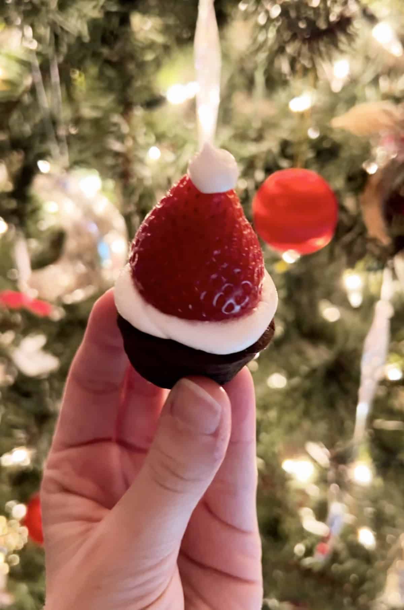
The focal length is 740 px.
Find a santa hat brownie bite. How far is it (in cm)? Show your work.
Pixel: (195, 281)
Edges: (169, 387), (210, 146)
Apparent size = sqrt((210 - 169)^2 + (387 - 146)^2) = 244 px
Actual size: about 6.2 cm
Depth = focal length * actual size / apparent size = 740 * 6.2 / 244 = 18.8 cm
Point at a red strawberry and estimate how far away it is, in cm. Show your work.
Pixel: (198, 256)
Edges: (162, 199), (235, 317)
Apparent size = sqrt((235 - 162)^2 + (317 - 199)^2) = 139 px
Actual size: about 3.5 cm
Depth = focal length * actual size / apparent size = 740 * 3.5 / 139 = 18.6 cm
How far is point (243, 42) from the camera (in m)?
0.252
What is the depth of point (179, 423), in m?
0.183
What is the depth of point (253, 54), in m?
0.249
